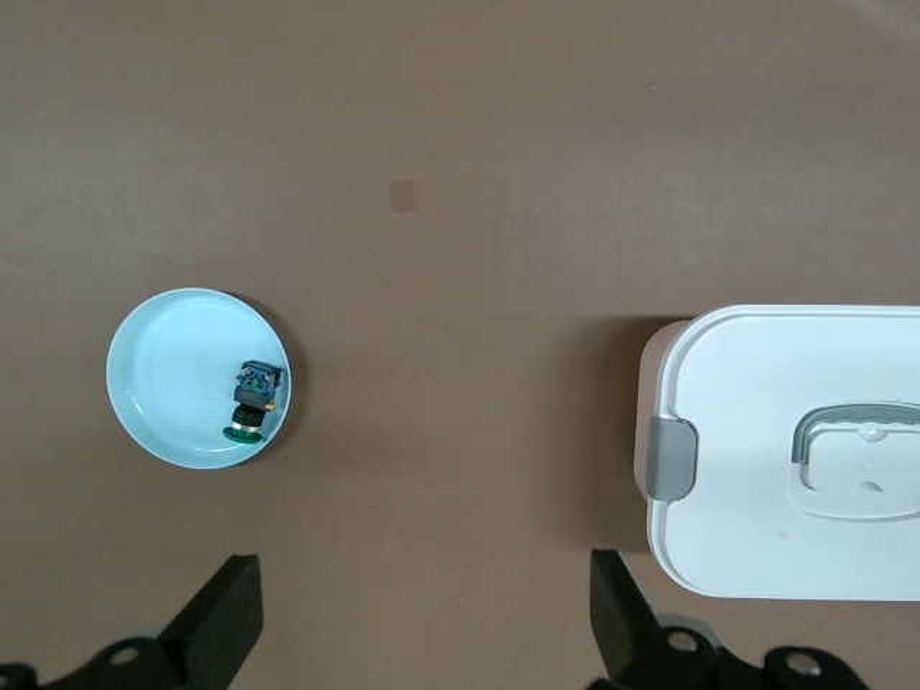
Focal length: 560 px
Is the white box @ x=748, y=431 closest to the left or right edge of the photo? right
To correct an aim that landed on the recessed lid handle when the grey side clip was the target, which way in the image should it move, left or right? left
Would shifting the gripper to the right, as the camera sees it, shrink its sideways misalignment with the recessed lid handle? yes
A card covers exactly one half of the image, left or right. Which half must it be if the grey side clip is hidden? right
